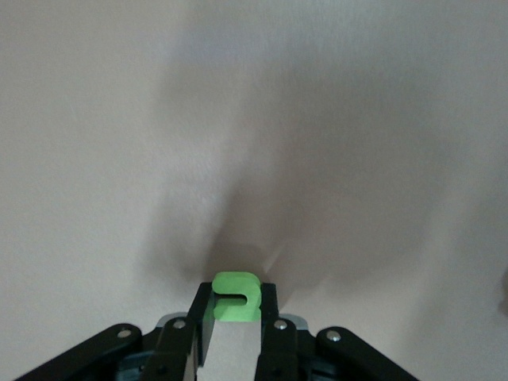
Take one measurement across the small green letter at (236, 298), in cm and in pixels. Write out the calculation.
True size ≈ 2.4 cm
Endpoints: (236, 272), (236, 321)
Size in pixels = 321 - 272 = 49 px
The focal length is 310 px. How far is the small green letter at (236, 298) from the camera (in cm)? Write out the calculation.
Distance from the camera = focal length × true size / size in pixels = 310 × 2.4 / 49 = 15.2 cm
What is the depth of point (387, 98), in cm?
14.2
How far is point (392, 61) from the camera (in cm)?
14.0
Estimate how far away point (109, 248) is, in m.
0.158
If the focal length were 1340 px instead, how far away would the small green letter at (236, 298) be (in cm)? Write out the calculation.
Distance from the camera = focal length × true size / size in pixels = 1340 × 2.4 / 49 = 65.6 cm
